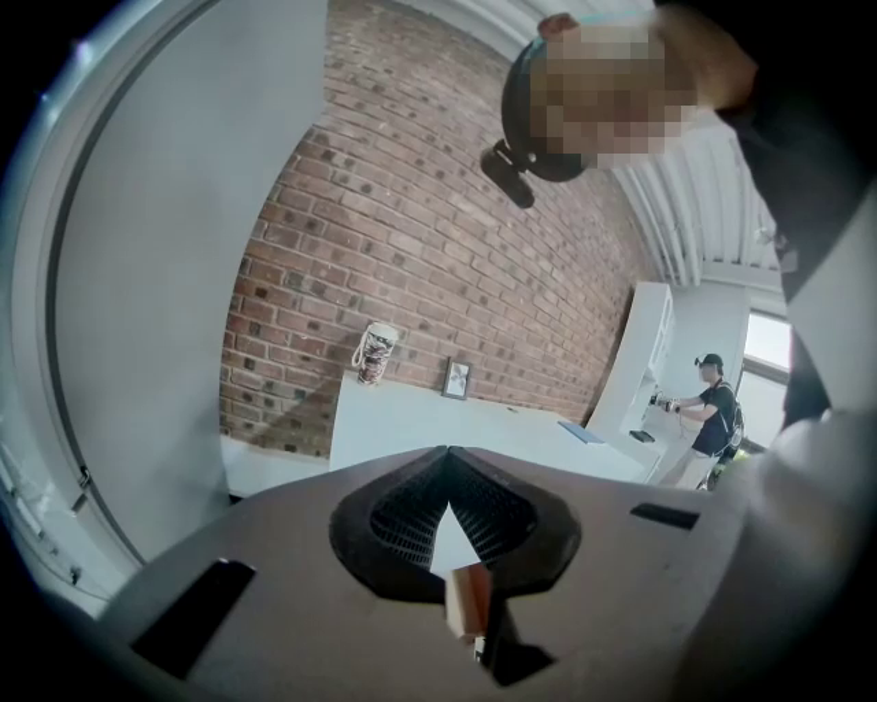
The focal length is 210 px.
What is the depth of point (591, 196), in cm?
90.7
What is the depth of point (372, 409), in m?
0.473
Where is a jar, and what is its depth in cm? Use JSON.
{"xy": [378, 353], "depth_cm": 55.8}
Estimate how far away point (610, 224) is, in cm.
103.1
